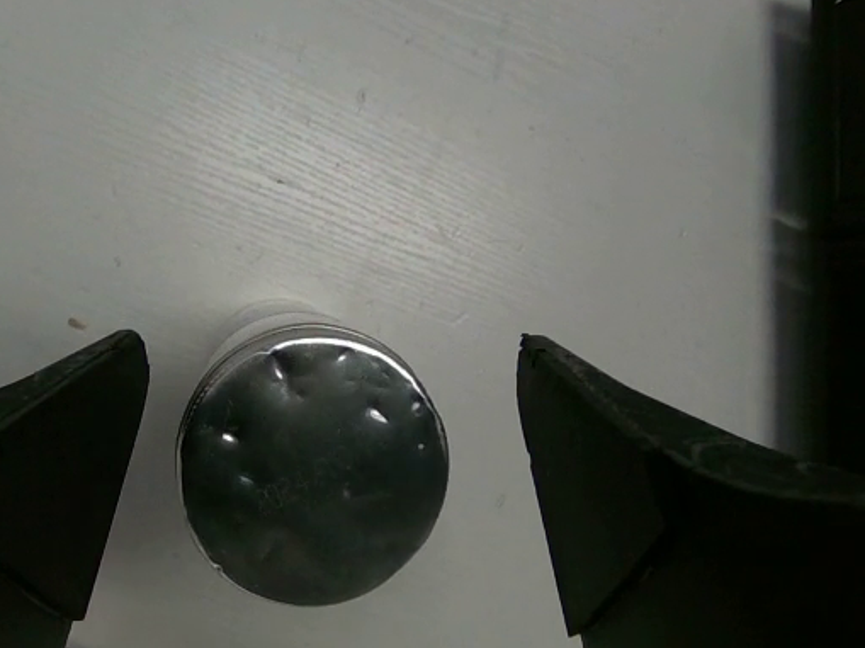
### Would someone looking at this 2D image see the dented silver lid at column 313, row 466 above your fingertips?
nope

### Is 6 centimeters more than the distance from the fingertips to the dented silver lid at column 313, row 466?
yep

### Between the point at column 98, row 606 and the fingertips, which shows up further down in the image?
the point at column 98, row 606

